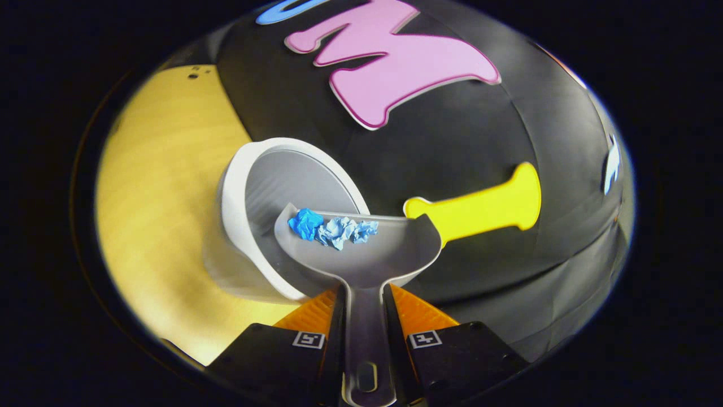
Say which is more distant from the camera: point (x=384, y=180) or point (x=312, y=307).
point (x=384, y=180)
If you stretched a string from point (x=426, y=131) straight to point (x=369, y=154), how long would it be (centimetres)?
10.8
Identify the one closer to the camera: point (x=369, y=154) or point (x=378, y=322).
point (x=378, y=322)
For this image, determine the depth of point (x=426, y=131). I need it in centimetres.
25.1
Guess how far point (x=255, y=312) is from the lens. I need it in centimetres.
25.9
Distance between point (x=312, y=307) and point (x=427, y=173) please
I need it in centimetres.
27.3
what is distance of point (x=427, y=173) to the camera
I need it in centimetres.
28.6
